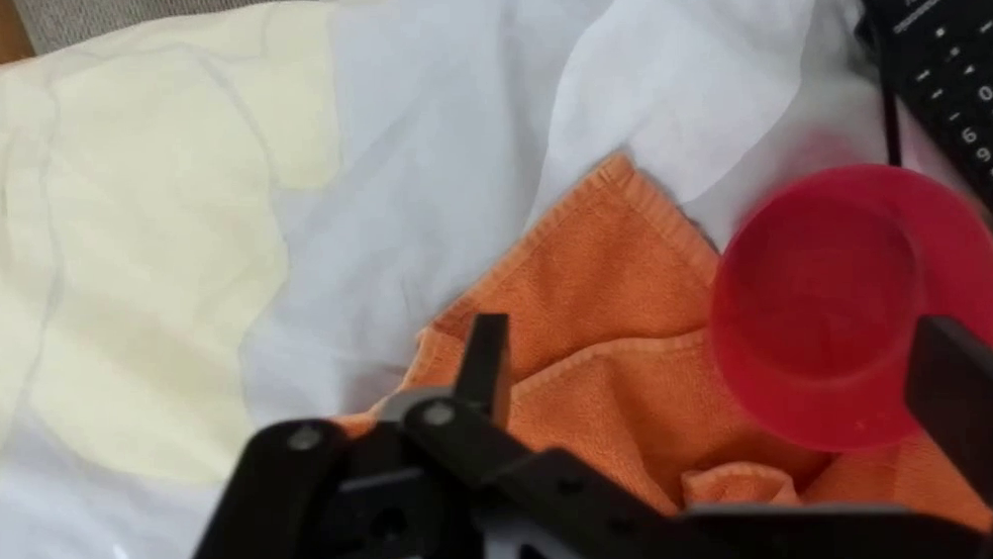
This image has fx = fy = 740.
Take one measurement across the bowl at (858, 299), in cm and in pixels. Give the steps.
True size ≈ 12.2 cm
Opposite edges: (748, 413), (955, 191)
Size in pixels = √((955 - 748)² + (413 - 191)²) = 304 px
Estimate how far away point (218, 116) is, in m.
0.333
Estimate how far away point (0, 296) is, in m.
0.337
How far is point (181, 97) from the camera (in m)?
0.338
